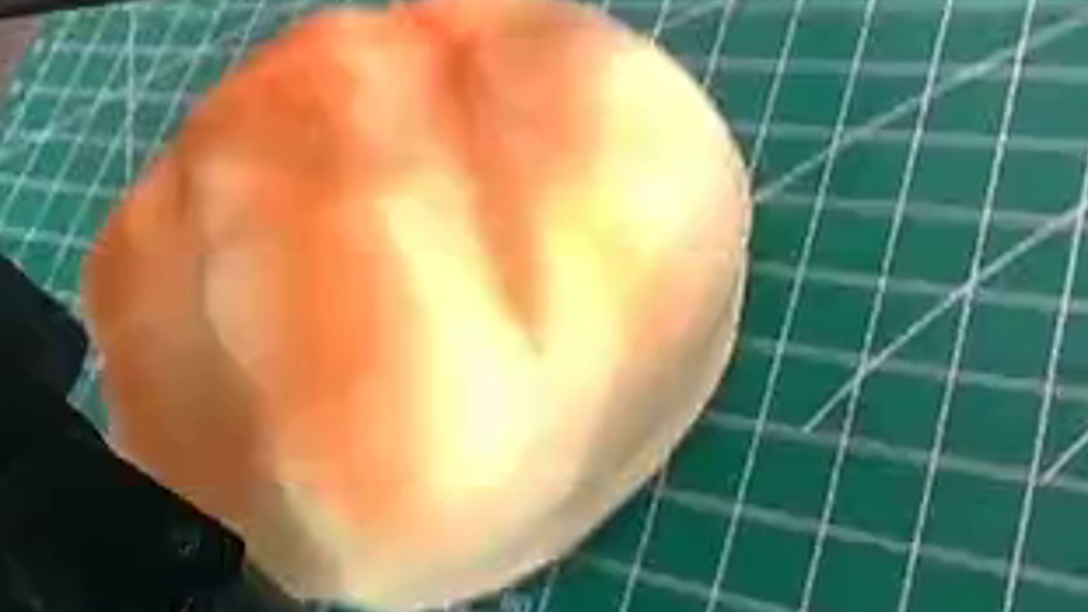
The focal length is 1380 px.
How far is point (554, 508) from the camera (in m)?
0.14
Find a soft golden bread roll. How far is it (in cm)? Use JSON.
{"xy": [414, 288], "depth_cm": 13.2}
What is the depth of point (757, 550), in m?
0.15
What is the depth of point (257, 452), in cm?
13.8
